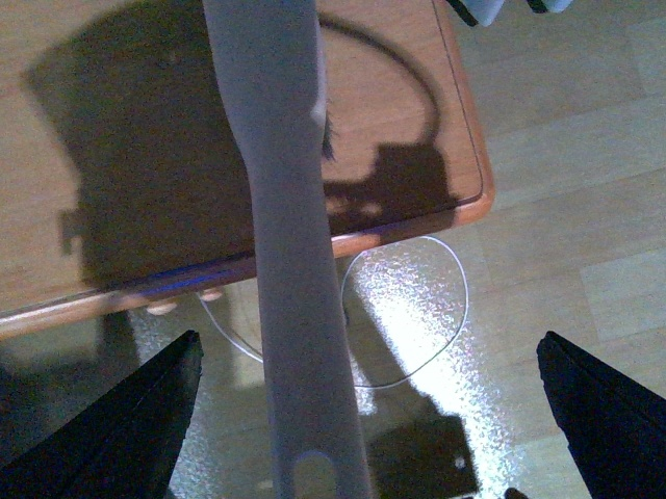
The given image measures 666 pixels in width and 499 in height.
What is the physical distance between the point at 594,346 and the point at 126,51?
2.521 ft

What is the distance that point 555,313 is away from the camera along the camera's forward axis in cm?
69.4

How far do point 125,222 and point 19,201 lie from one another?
0.054 metres

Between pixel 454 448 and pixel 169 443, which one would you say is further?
pixel 454 448

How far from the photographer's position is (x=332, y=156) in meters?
0.190

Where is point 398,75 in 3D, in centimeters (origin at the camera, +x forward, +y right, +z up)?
(19.1, 3.0, 8.3)

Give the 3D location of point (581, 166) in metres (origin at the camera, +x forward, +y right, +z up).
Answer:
(0.716, 0.432, 0.153)

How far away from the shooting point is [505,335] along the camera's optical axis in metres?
0.694

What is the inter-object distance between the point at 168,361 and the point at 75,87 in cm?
17.5

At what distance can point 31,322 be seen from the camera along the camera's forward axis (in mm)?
190

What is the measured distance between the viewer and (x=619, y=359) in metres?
0.683

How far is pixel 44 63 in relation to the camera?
0.649 feet

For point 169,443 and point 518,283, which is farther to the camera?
point 518,283

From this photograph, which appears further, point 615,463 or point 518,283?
point 518,283

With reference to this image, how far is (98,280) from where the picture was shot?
0.626 ft

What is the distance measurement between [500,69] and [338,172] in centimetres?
68.6

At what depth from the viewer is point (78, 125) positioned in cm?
19.5
